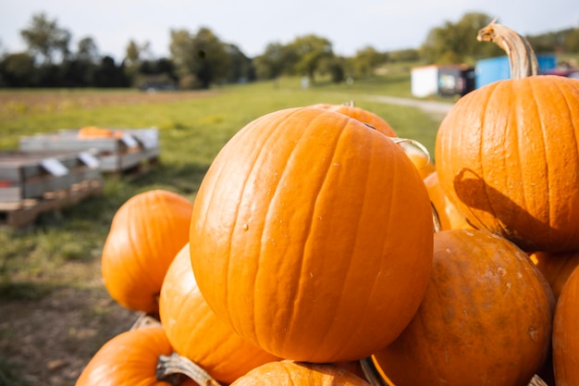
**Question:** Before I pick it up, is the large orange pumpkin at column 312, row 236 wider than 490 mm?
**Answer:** No.

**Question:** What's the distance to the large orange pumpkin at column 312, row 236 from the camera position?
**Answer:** 778 mm.

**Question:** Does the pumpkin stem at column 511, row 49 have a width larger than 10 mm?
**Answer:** Yes.

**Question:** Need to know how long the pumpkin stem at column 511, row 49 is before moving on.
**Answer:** 96 mm.

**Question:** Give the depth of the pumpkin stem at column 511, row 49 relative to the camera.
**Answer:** 920 mm.

